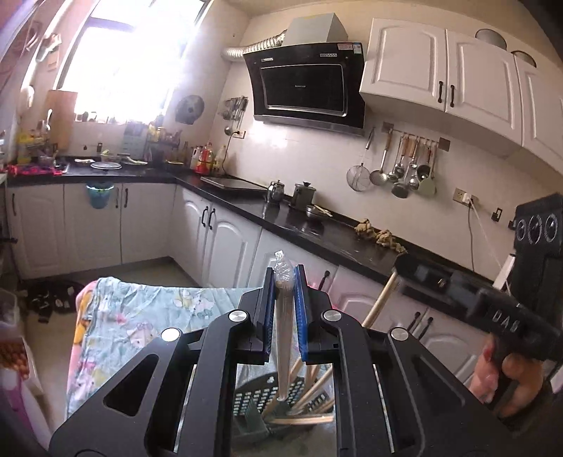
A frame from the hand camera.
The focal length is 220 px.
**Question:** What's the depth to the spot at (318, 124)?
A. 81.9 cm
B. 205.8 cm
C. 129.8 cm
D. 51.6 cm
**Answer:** C. 129.8 cm

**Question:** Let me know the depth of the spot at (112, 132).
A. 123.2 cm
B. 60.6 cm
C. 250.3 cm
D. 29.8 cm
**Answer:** A. 123.2 cm

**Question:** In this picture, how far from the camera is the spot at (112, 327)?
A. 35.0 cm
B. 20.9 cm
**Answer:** A. 35.0 cm

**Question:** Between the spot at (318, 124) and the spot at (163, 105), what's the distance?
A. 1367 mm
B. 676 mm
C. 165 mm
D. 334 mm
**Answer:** A. 1367 mm

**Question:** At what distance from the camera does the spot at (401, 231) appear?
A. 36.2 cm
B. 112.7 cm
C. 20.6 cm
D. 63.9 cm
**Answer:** B. 112.7 cm

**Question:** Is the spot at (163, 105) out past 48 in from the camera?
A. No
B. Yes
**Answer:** B. Yes

